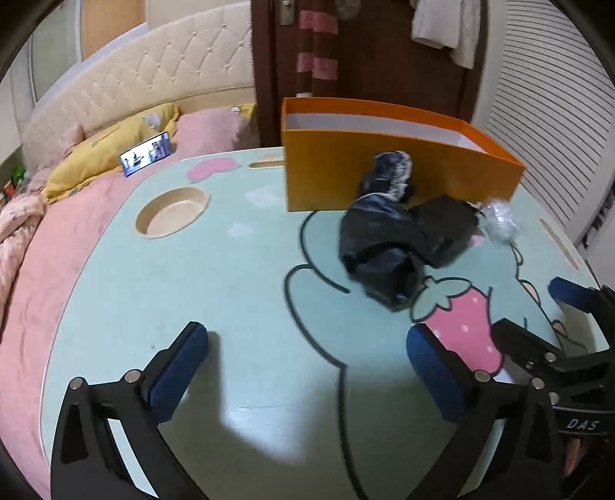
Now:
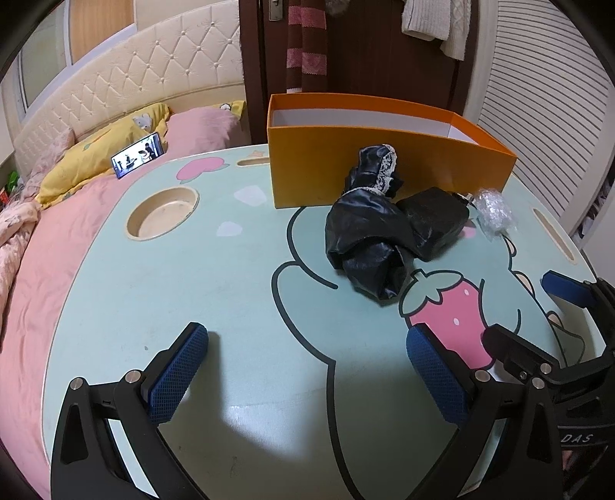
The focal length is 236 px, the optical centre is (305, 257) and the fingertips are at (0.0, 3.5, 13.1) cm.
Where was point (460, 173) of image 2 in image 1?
[470, 181]
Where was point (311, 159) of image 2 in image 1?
[327, 163]
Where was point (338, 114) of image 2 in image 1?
[352, 120]
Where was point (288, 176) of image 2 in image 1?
[302, 180]
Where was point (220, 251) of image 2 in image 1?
[231, 251]
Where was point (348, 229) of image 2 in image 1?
[362, 234]
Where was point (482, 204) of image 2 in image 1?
[490, 213]
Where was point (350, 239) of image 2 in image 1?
[364, 244]
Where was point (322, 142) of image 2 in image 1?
[337, 146]
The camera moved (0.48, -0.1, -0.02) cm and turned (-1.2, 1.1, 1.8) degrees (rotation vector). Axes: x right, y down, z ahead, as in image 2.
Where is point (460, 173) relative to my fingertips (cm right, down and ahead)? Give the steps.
Same point in image 1: (470, 181)
Lens distortion: too large to triangulate
Depth ~ 16.2 cm
Right of the camera ~ 13.4 cm
Down from the camera ~ -7.3 cm
Offset = (right, down, depth) - fingertips = (13.4, -7.3, 16.2) - (0.0, 3.5, 13.1) = (13.4, -10.8, 3.1) cm
Between the fingers? no
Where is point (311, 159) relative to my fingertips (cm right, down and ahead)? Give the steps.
Same point in image 1: (327, 163)
Lens distortion: small
Without the rotation = (327, 163) rotated by (1.2, -1.1, -1.8) degrees = (320, 157)
Disparity in x = 320 - 311 = 9 px, too small to triangulate
Depth ~ 15.0 cm
Right of the camera ~ 0.4 cm
Down from the camera ~ -6.6 cm
Offset = (right, down, depth) - fingertips = (0.4, -6.6, 15.0) - (0.0, 3.5, 13.1) = (0.4, -10.1, 1.9) cm
Between the fingers? no
